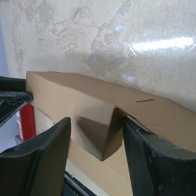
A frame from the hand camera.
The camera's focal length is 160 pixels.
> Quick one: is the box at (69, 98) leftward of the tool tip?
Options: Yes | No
Yes
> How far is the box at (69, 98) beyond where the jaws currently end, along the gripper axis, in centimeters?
2.2 cm.
